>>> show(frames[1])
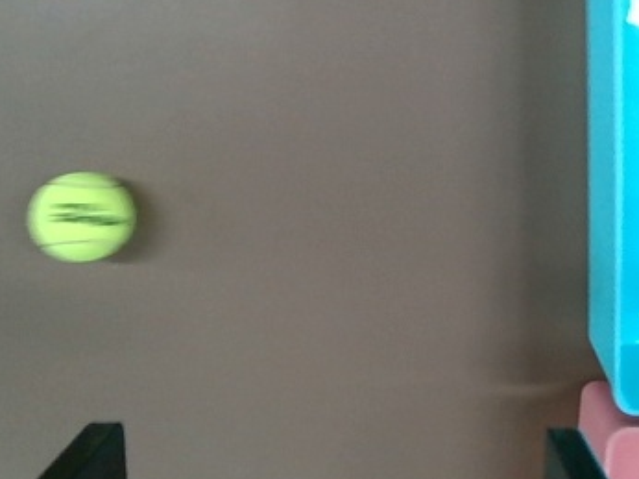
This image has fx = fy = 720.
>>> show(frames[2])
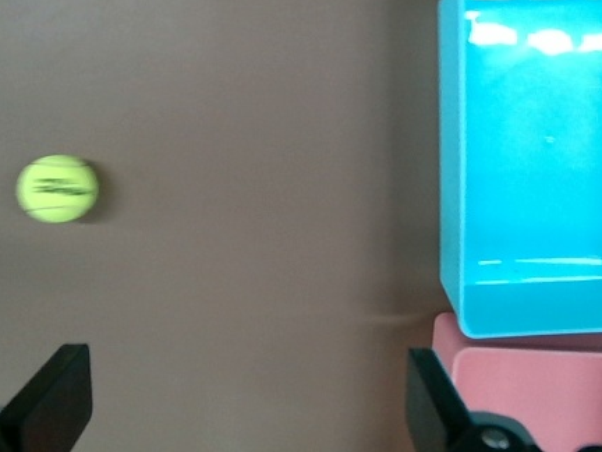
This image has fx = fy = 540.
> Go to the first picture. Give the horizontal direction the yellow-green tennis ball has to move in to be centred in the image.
right
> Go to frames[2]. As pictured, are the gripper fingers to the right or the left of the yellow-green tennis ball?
right
